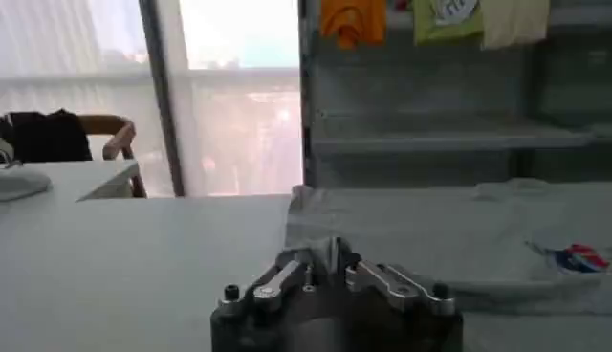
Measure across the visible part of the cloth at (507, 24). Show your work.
True size ≈ 18.4 cm
Opposite edges: (484, 24), (547, 24)
Size in pixels = 547 - 484 = 63 px
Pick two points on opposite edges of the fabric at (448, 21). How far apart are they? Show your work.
True size ≈ 18.8 cm
Opposite edges: (415, 22), (482, 20)
Size in pixels = √((482 - 415)² + (22 - 20)²) = 67 px
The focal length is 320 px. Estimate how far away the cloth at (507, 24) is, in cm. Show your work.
Distance = focal length × true size / size in pixels = 320 × 18.4 / 63 = 93.5 cm
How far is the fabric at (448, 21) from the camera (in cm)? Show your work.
Distance = focal length × true size / size in pixels = 320 × 18.8 / 67 = 89.8 cm
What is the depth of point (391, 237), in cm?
36.0
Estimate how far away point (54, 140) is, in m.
1.351
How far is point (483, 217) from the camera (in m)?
0.396
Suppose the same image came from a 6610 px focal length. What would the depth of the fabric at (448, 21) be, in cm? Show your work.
Distance = focal length × true size / size in pixels = 6610 × 18.8 / 67 = 1854.7 cm
